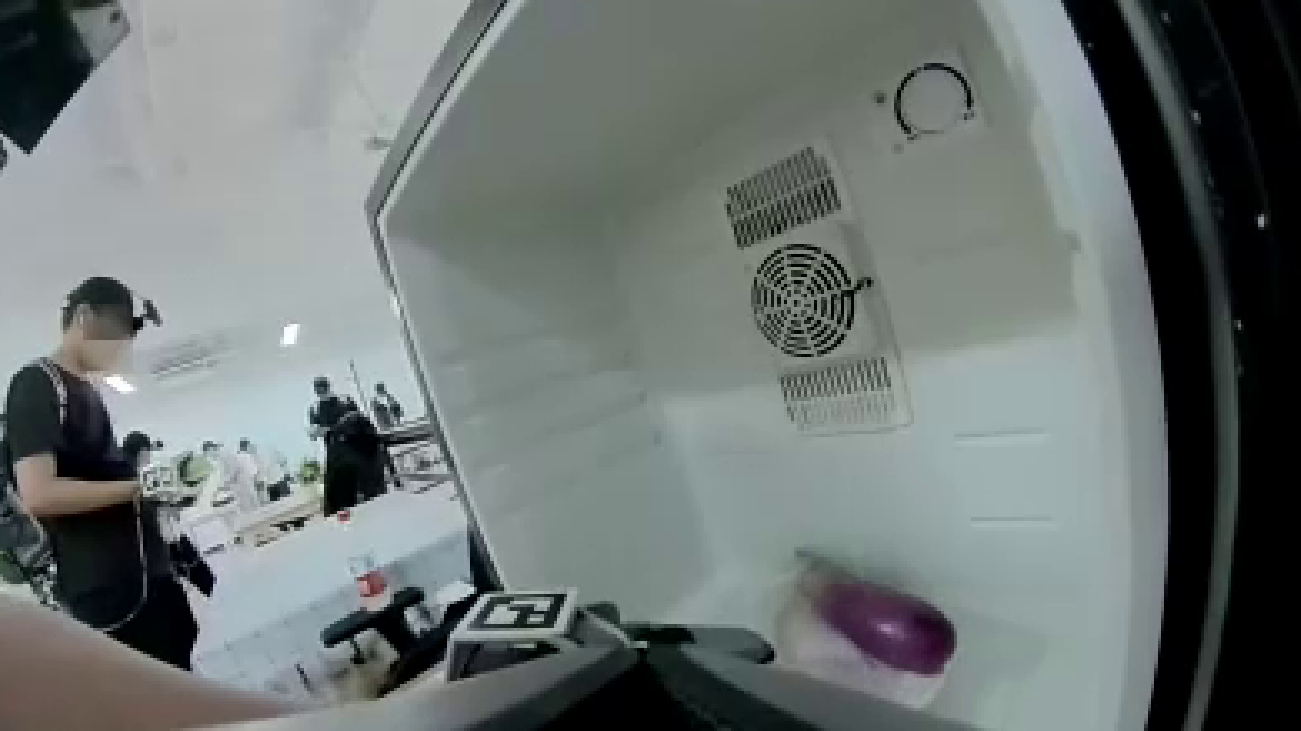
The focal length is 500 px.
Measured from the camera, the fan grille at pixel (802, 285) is 13.8 in away.
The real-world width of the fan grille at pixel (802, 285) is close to 3.1 in.
